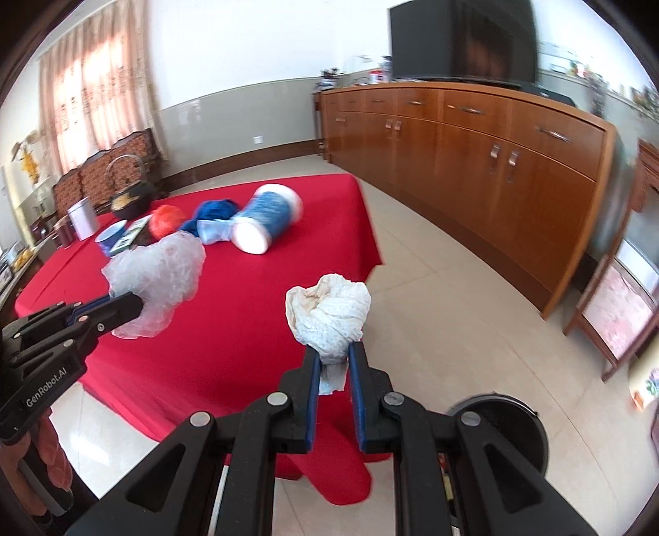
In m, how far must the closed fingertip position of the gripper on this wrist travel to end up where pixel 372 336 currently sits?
0.657

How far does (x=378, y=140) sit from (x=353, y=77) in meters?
1.188

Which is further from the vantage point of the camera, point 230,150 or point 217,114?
point 230,150

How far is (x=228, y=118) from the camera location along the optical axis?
2112mm

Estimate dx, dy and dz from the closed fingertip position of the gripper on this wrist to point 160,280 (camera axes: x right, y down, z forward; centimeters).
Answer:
(-11.5, -3.9, 1.0)

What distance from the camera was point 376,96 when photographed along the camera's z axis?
125.5 centimetres

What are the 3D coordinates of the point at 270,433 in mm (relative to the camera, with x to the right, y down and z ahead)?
(-19, 45, 65)

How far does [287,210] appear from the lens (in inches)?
12.78

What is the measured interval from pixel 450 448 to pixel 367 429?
0.029 metres

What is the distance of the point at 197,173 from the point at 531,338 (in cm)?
314.0

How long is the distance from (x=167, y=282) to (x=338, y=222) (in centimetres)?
27.0

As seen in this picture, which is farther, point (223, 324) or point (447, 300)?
point (447, 300)

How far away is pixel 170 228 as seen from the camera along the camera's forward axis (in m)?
0.354

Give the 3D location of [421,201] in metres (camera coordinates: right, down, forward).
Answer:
(0.496, -0.459, 1.292)

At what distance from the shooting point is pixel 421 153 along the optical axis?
1.134m

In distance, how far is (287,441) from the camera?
65 millimetres

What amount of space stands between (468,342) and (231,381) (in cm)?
74.5

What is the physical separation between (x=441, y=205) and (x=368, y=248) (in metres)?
0.718

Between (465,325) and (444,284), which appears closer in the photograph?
(465,325)

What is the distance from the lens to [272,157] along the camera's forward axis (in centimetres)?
258.8

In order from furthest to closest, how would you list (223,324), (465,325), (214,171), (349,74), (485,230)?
1. (214,171)
2. (349,74)
3. (485,230)
4. (465,325)
5. (223,324)

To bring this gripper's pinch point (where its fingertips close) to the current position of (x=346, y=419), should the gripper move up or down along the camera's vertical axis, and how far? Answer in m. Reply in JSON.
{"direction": "down", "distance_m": 0.082}

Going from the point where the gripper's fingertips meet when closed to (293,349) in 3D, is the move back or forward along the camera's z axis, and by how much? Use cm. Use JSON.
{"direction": "forward", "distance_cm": 7.4}

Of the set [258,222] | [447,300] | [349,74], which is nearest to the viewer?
[258,222]

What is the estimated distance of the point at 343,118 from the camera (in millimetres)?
1739

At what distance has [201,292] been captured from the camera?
26.9 cm

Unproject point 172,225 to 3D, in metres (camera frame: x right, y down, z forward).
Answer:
(-0.270, -0.099, 0.355)
